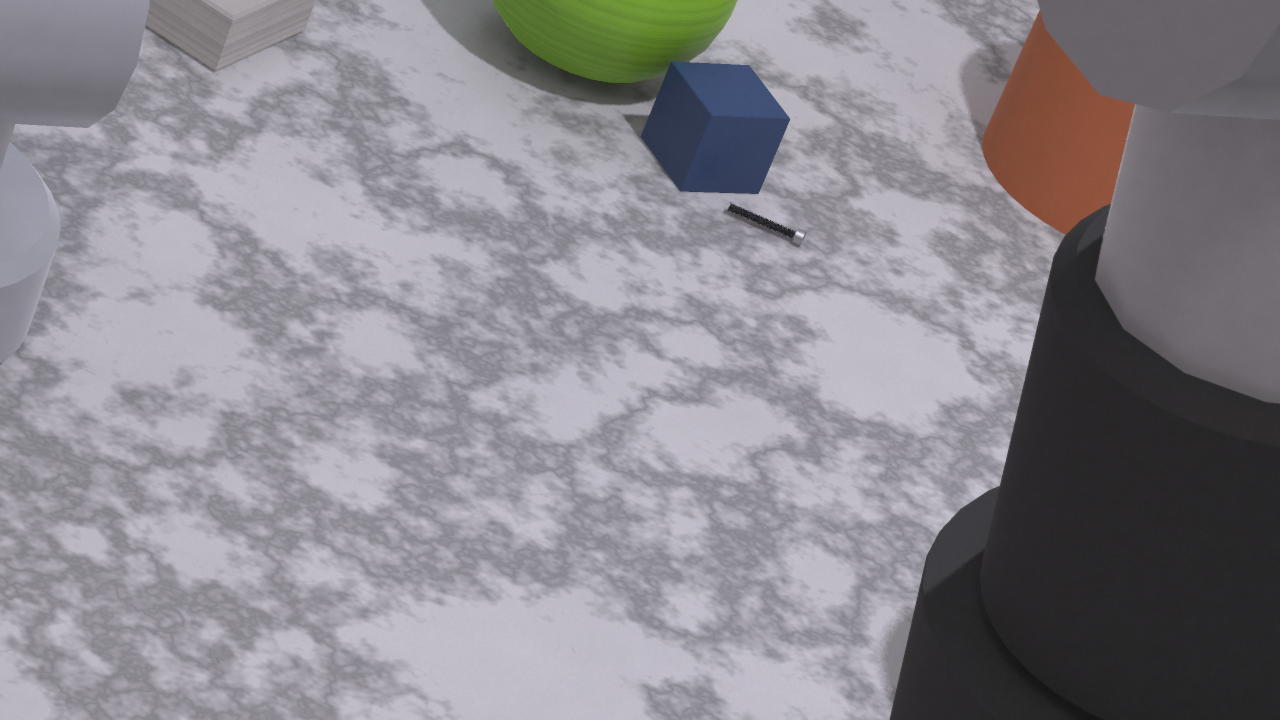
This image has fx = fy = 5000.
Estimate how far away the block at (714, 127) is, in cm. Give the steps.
Physical size ~ 3.8 cm
Edge pixels: (654, 103), (775, 152)
Apparent size = sqrt((775 - 654)**2 + (152 - 103)**2) = 131 px
Depth = focal length * physical size / apparent size = 5000 * 3.8 / 131 = 145.0 cm
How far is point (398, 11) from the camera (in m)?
1.46
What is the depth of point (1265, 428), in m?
0.68
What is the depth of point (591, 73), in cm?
144.3
